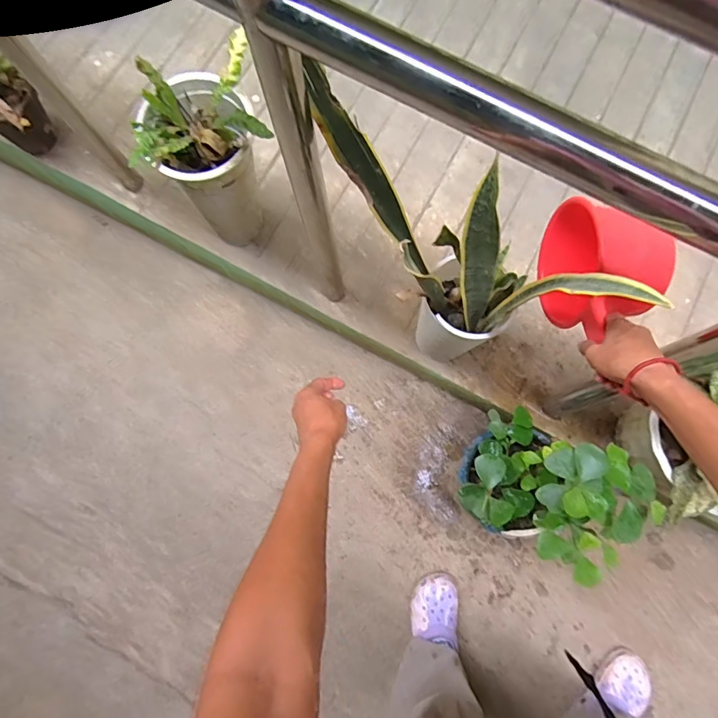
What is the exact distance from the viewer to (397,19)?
1.342 m

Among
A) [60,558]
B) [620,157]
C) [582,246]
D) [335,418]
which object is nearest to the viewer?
[620,157]

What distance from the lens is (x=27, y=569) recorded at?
3.890 ft

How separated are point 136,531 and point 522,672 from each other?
1.014 metres

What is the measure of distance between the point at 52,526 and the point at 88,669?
1.184 ft

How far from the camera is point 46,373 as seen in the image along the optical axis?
4.286 ft

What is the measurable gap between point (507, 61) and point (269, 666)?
149.2cm

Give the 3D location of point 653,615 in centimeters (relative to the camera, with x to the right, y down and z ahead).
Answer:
(70.9, 61.6, 110.4)

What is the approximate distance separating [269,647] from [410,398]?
3.185 feet

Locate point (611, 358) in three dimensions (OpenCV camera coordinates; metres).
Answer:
(0.263, 0.000, 0.478)

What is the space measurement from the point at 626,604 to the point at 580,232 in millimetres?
947

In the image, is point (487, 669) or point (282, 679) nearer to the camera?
point (282, 679)

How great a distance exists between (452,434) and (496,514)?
14.28 inches

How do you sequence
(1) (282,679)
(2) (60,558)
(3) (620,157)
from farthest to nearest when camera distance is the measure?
(2) (60,558), (3) (620,157), (1) (282,679)

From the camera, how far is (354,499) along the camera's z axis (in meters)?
1.167

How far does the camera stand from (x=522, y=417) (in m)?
1.024

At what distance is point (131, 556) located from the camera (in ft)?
3.875

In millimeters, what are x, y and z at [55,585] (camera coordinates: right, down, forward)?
(-779, 582, 1178)

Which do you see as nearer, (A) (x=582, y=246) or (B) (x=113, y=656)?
(A) (x=582, y=246)

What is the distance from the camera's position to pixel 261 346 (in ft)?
4.197

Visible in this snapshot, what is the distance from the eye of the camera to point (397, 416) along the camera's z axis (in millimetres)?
1234

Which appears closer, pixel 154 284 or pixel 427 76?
pixel 427 76
